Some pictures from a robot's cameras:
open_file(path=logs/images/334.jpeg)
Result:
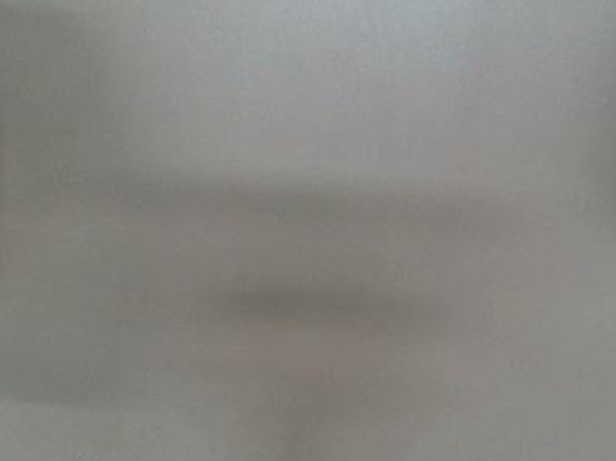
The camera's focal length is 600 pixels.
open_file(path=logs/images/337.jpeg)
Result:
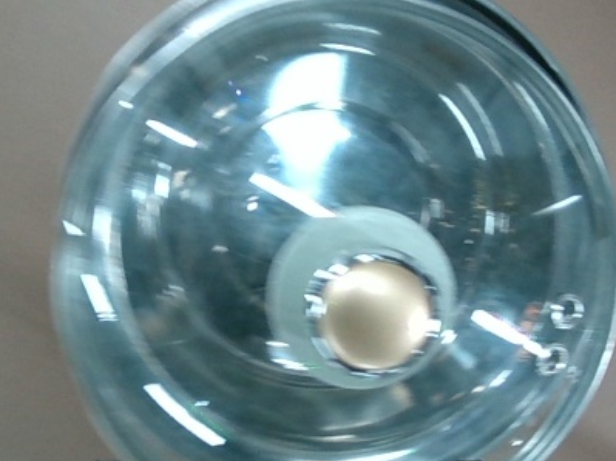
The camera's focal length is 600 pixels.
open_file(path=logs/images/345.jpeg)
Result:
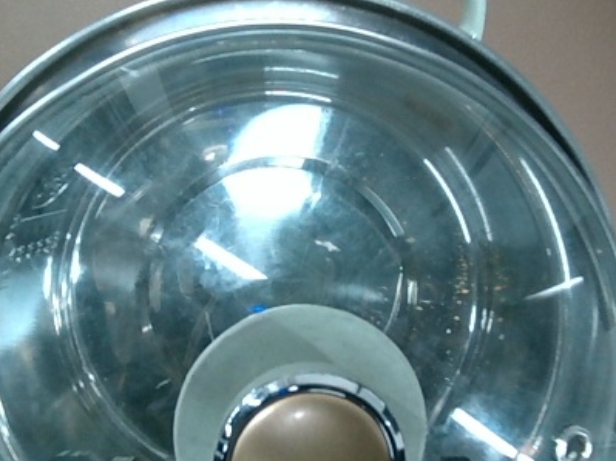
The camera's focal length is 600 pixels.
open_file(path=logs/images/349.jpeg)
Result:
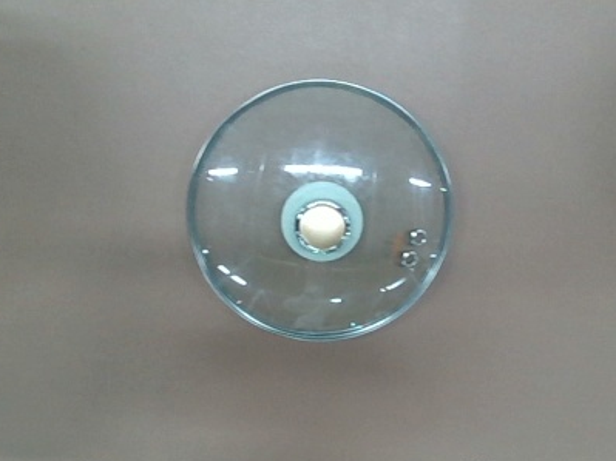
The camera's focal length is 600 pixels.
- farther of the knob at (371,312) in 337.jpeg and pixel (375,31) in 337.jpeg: pixel (375,31) in 337.jpeg
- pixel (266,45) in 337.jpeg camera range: 249 millimetres
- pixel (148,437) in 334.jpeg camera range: 639 millimetres
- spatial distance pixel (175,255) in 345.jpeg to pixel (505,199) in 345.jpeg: 106 millimetres
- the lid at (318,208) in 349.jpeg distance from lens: 487 millimetres
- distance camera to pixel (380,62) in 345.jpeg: 170 millimetres
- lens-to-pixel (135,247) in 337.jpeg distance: 258 millimetres
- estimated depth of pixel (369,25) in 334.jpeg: 517 millimetres
